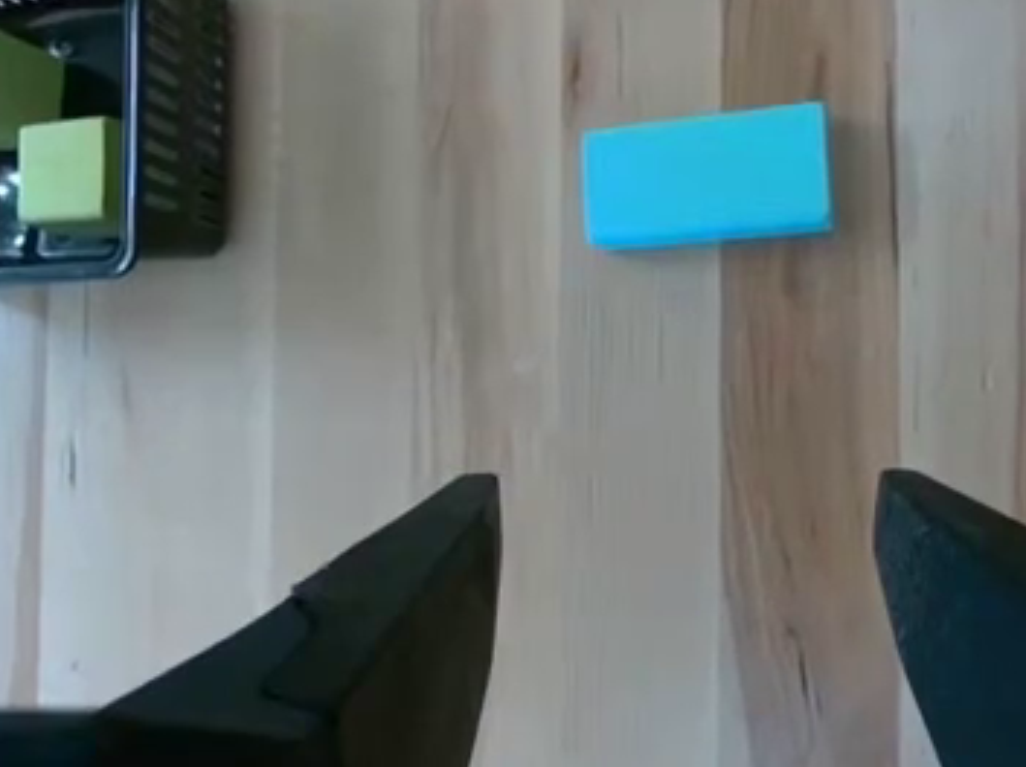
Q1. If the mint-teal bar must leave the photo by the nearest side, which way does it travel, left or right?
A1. right

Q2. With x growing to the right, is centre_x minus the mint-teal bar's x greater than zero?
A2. no

